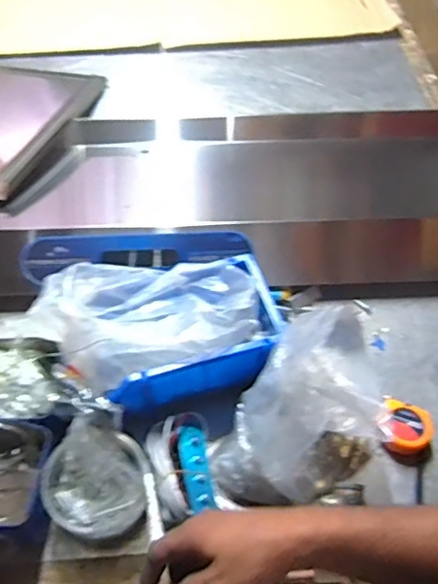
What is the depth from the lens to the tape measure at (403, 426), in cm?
78.1
